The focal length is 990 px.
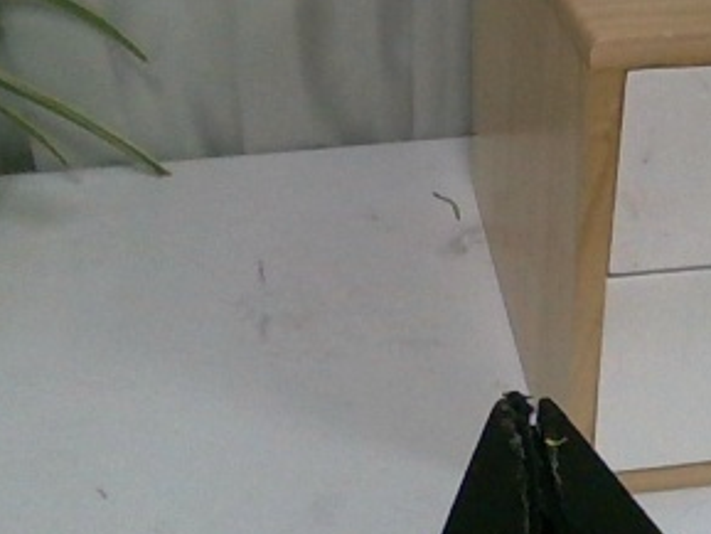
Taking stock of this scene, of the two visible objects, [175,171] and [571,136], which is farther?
[175,171]

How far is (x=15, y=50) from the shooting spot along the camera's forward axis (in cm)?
58.5

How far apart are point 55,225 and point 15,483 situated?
0.206m

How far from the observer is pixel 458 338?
1.654 feet

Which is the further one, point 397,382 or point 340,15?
point 340,15

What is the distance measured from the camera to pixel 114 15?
22.87 inches

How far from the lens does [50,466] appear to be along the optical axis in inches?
17.65

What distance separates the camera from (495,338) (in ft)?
1.649

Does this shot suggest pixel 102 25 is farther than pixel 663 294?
Yes

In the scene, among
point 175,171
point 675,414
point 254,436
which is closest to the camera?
point 675,414

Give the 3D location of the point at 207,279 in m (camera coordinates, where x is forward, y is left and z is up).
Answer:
(0.556, 0.082, -0.006)

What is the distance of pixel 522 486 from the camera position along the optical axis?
0.084 metres

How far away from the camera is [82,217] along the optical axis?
610 millimetres

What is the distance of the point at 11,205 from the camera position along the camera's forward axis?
626 mm

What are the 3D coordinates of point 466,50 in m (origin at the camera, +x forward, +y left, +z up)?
(0.611, -0.070, 0.137)

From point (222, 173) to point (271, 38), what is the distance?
0.099 meters

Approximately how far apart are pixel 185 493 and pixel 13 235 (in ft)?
0.791

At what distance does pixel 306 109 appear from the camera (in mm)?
635

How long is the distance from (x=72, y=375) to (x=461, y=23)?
306 mm

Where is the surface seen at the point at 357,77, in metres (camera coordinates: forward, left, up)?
(0.623, -0.002, 0.122)

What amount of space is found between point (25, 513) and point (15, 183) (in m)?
0.283

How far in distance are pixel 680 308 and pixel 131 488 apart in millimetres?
243

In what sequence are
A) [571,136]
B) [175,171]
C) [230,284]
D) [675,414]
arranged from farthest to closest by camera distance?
[175,171], [230,284], [675,414], [571,136]
